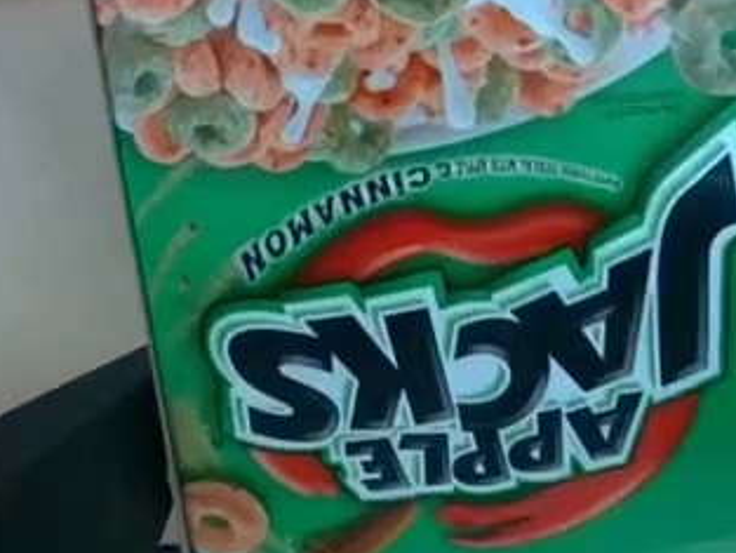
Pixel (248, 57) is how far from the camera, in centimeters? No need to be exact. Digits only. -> 7
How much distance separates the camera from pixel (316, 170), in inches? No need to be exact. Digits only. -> 3
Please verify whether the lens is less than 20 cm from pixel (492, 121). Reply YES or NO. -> YES
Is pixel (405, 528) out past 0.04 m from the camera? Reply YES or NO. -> YES
